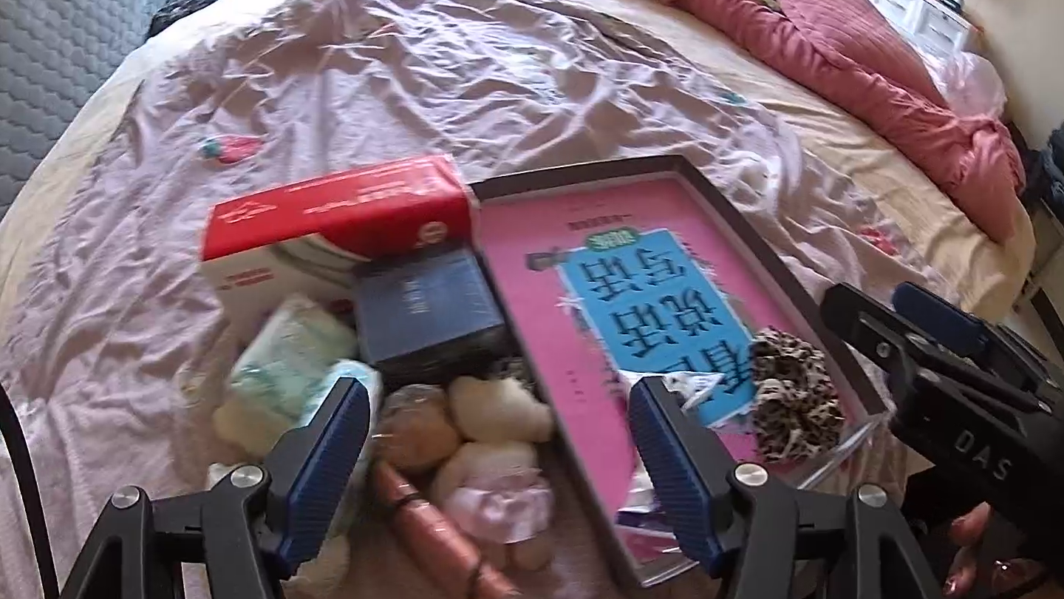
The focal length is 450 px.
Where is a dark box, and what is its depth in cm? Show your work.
Location: (427, 311)
Opposite edges: (358, 335), (497, 302)
Apparent span = √((497 − 358)² + (335 − 302)²) = 143 px
Physical span ≈ 7.7 cm
Distance = focal length × physical span ÷ apparent span = 450 × 7.7 ÷ 143 = 24.2 cm
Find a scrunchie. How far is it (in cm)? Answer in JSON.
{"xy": [793, 398], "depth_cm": 23.4}
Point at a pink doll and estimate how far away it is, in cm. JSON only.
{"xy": [500, 500], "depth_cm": 19.8}
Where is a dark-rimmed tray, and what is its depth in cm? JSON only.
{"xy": [745, 233], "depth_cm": 34.9}
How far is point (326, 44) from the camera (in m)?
0.577
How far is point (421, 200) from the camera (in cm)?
27.0
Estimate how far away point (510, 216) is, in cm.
36.3
